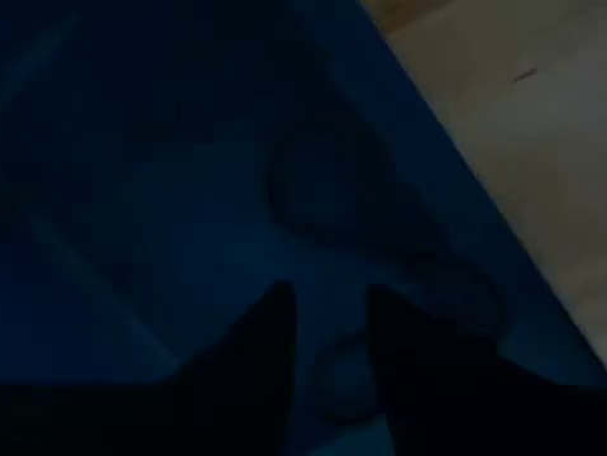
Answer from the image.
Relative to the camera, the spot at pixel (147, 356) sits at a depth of 14.8 cm.
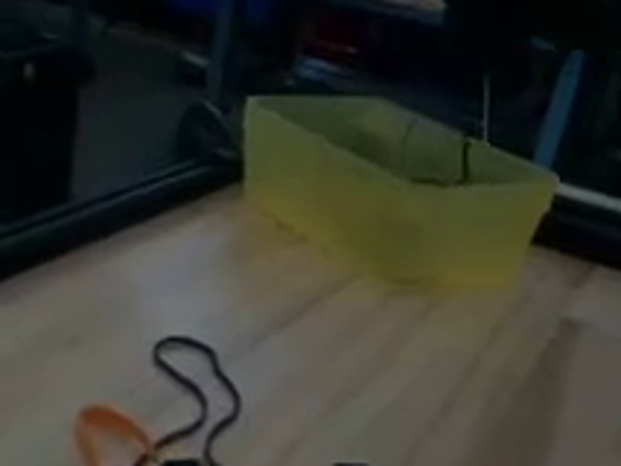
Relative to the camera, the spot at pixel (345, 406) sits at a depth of 42.3 cm.
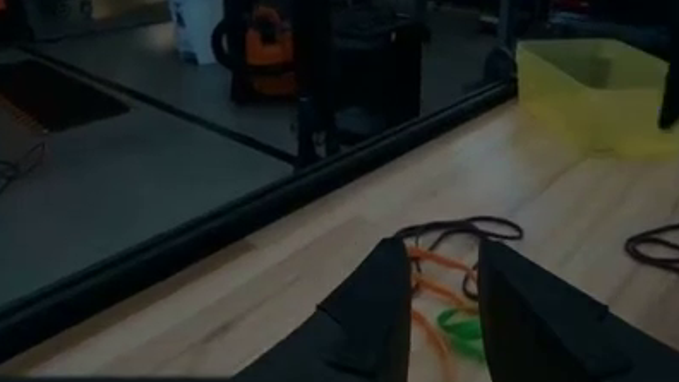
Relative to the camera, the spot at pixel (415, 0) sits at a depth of 326.8 cm.
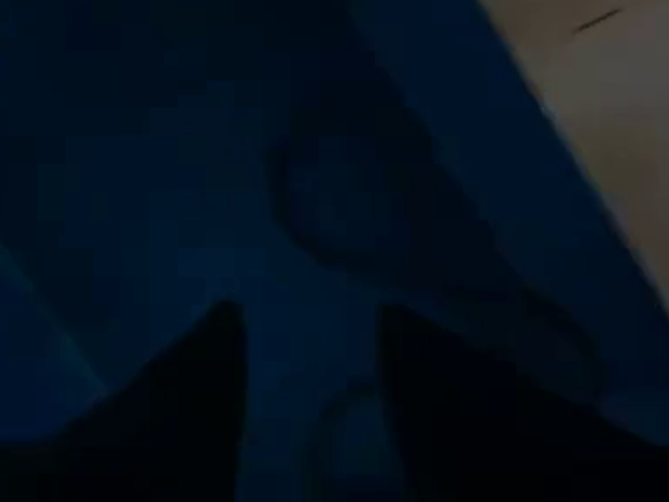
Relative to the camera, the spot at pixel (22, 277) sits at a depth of 14.6 cm.
